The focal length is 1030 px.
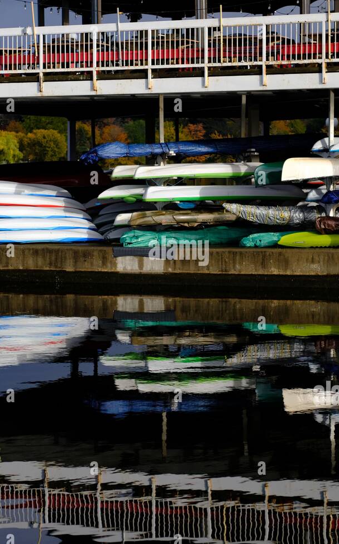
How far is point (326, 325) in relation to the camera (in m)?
16.0

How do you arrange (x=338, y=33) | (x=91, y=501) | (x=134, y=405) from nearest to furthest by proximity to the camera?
1. (x=91, y=501)
2. (x=134, y=405)
3. (x=338, y=33)

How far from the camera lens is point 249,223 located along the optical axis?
2326 centimetres

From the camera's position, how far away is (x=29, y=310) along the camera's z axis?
18.2 metres

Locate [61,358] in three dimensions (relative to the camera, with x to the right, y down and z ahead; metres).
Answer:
(-1.38, 1.10, 13.25)

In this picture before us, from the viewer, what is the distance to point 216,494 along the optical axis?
735 cm

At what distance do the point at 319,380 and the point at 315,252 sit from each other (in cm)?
890

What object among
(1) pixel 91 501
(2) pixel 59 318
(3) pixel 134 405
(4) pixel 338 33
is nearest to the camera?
(1) pixel 91 501

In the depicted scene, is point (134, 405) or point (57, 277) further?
point (57, 277)

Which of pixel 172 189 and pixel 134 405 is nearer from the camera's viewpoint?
pixel 134 405

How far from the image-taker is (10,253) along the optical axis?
22331mm

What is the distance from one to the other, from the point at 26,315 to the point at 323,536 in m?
11.6

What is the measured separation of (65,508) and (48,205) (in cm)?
1766

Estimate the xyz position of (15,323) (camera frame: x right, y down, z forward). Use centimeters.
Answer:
(-246, 81, 1652)

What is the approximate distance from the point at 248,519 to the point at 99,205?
2007 cm

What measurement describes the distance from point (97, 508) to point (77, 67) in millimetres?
16960

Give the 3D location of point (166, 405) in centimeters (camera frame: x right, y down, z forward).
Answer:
(-3, 135, 1040)

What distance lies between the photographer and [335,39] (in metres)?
21.3

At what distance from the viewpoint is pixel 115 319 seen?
16.9 meters

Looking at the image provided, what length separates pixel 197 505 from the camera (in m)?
7.08

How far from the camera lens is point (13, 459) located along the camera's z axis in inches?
330

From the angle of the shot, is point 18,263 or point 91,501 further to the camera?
point 18,263

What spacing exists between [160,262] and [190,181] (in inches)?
539
